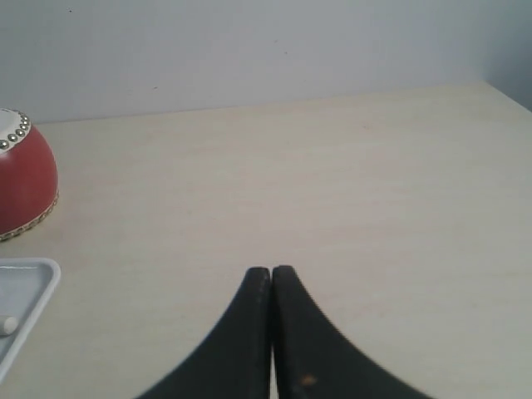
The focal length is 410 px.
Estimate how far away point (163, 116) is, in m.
0.68
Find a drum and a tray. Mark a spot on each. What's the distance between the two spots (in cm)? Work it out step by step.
Drum: pixel (28, 170), depth ≈ 42.3 cm
Tray: pixel (28, 278), depth ≈ 37.7 cm
Gap across the image ≈ 10.3 cm
Depth gap = 42.3 − 37.7 = 4.6 cm
Distance = √(gap across the image² + depth gap²) = √(10.3² + 4.6²) = 11.3 cm
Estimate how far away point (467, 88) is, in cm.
70.1
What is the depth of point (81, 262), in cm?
39.5
